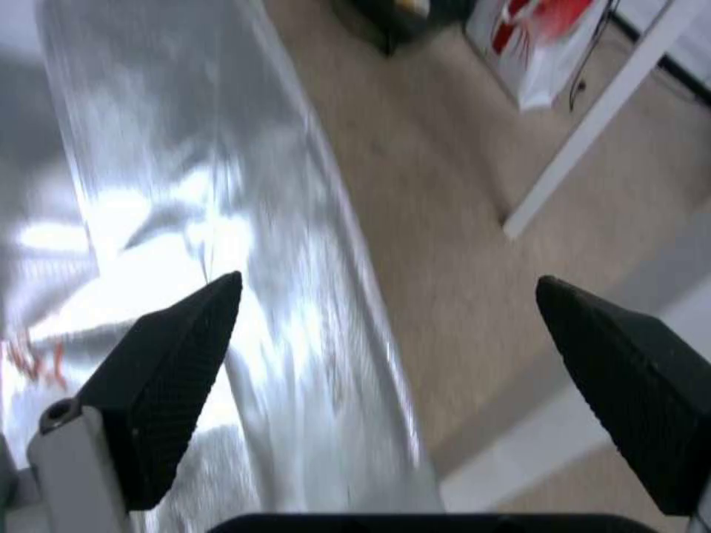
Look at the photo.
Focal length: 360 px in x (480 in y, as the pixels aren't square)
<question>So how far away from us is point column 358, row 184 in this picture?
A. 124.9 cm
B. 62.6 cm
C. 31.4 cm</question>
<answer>B</answer>
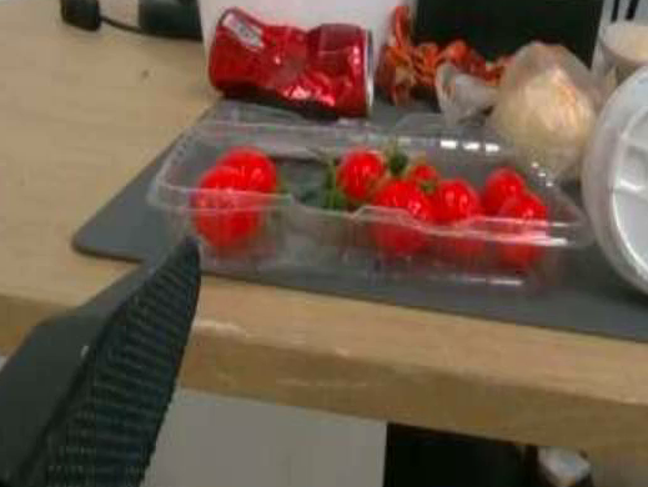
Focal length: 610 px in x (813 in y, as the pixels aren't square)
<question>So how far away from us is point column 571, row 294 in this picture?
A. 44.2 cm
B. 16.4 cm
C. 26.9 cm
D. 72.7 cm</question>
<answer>C</answer>
